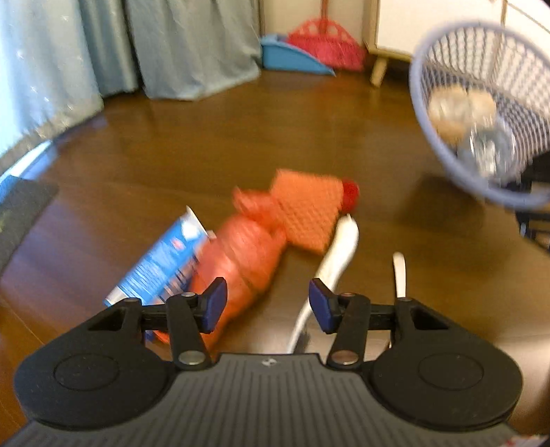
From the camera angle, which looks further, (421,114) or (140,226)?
(140,226)

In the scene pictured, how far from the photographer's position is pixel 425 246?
0.29 m

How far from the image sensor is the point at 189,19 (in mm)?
478

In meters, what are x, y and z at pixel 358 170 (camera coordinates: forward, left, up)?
(0.393, -0.133, 0.083)

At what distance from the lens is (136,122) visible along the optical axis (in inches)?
21.71

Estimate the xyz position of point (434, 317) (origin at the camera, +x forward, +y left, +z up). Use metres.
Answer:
(0.075, -0.056, -0.033)

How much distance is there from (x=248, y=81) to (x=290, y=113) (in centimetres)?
26.2

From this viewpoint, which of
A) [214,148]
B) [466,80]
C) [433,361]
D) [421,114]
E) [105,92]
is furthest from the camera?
[105,92]

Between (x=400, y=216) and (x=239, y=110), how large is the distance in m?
0.41

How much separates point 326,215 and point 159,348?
227 millimetres

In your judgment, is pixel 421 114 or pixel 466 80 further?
pixel 466 80

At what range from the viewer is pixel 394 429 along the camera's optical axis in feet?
0.12

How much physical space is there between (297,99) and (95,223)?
1.668 feet

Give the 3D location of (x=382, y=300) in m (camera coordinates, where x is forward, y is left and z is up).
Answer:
(0.253, -0.115, -0.082)

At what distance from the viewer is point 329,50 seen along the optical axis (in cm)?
71.7

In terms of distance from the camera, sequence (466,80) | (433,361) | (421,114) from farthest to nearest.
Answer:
1. (466,80)
2. (421,114)
3. (433,361)

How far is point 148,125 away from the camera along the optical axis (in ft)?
1.74

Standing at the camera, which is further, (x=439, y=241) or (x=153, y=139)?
(x=153, y=139)

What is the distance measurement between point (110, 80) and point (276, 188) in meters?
0.74

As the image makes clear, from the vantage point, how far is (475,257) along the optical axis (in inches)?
10.93

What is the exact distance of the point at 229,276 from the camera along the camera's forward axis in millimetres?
222

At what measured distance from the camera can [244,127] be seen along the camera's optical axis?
48.9 cm

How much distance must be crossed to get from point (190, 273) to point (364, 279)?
183mm
